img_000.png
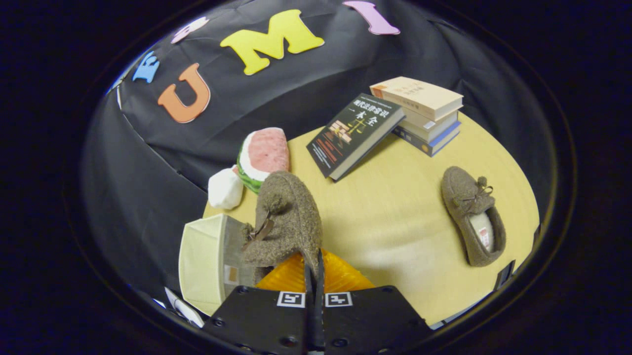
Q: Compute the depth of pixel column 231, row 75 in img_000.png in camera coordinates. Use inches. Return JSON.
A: {"answer_in": 17.2}
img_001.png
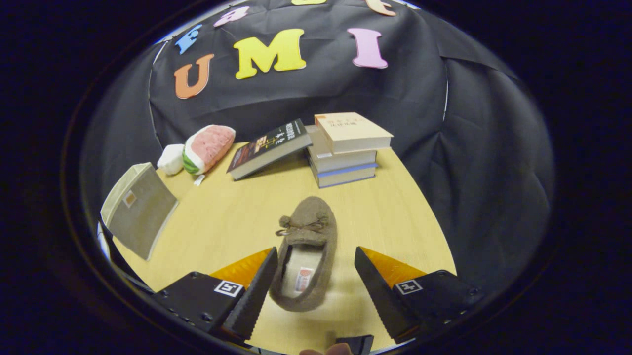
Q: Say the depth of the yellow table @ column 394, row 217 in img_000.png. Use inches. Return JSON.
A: {"answer_in": 11.3}
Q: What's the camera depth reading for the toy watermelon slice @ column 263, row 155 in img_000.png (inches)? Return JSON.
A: {"answer_in": 16.3}
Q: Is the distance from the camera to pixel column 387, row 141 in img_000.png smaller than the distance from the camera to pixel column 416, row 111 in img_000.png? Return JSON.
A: {"answer": false}
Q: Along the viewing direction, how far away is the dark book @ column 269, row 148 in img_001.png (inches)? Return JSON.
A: {"answer_in": 16.2}
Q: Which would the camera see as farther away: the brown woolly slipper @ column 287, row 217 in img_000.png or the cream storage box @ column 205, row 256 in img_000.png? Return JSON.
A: {"answer": "cream storage box"}
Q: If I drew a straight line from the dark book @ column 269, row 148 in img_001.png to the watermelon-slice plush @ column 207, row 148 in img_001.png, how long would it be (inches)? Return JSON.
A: {"answer_in": 10.7}
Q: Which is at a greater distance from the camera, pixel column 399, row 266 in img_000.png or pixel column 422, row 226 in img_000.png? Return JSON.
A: {"answer": "pixel column 422, row 226 in img_000.png"}
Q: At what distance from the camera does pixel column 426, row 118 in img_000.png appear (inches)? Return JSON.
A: {"answer_in": 12.0}
